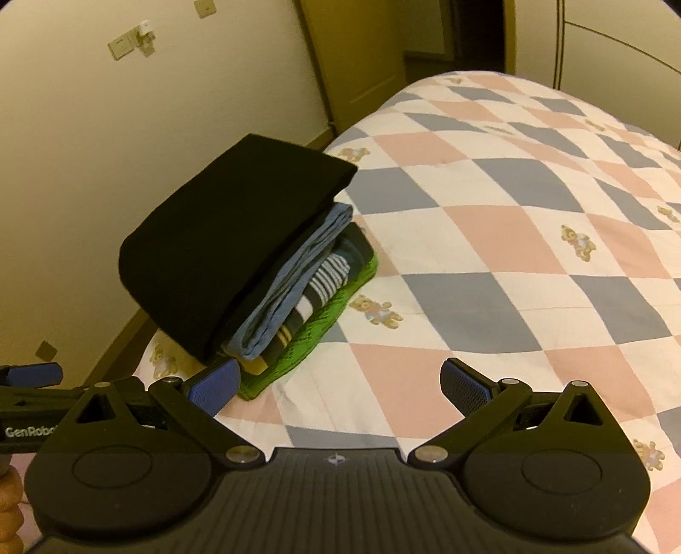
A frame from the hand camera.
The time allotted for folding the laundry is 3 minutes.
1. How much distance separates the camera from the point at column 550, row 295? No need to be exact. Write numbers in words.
Four hundred two millimetres.
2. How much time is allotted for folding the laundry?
The time allotted for folding the laundry is 3 minutes.
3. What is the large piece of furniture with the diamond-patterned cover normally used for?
Sleeping or resting
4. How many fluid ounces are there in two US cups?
16 fluid ounces
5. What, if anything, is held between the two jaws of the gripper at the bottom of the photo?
Nothing is held between the jaws of the gripper.
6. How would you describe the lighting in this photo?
Soft, somewhat dim indoor lighting
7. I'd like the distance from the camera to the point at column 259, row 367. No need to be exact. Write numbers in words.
Three hundred sixty-one millimetres.
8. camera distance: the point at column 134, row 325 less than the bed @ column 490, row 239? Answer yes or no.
No.
